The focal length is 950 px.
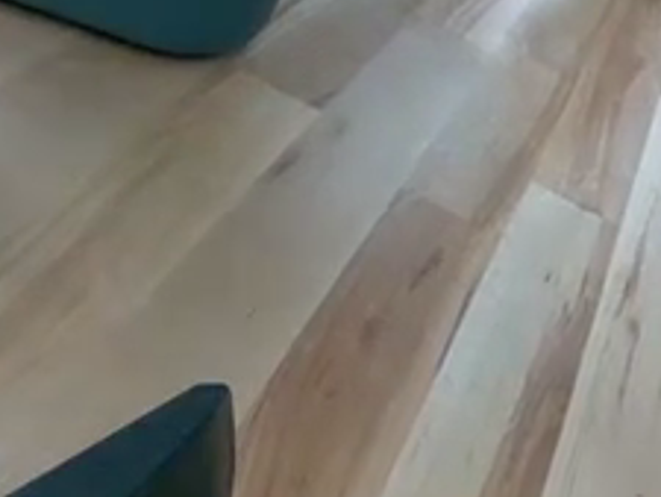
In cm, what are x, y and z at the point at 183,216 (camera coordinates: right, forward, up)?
(-4.8, 32.6, 1.0)

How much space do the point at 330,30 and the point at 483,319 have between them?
17.9 cm

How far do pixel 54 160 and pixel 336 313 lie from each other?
0.106 meters

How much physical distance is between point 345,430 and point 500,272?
0.352 feet

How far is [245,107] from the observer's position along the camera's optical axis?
38.3cm

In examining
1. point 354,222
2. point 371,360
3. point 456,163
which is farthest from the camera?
point 456,163

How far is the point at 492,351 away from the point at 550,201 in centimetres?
10.5

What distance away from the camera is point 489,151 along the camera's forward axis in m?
0.415

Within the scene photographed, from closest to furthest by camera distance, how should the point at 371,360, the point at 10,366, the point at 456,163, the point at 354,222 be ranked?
the point at 10,366 < the point at 371,360 < the point at 354,222 < the point at 456,163

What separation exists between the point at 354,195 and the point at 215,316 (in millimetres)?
88

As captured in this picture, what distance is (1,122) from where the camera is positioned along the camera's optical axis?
333mm

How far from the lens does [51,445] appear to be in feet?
0.819

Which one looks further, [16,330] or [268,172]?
[268,172]

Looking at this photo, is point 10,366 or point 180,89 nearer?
point 10,366

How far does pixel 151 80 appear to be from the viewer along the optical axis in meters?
0.376

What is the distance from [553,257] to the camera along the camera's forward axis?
37.3 cm

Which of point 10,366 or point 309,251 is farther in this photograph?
point 309,251

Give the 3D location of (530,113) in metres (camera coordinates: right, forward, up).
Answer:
(0.096, 0.451, 0.065)

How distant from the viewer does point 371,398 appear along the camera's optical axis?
0.958ft

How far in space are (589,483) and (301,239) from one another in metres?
0.128

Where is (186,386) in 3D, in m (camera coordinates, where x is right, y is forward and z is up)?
(-0.040, 0.276, -0.039)

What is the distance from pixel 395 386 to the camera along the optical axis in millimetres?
299

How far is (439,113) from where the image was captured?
425mm
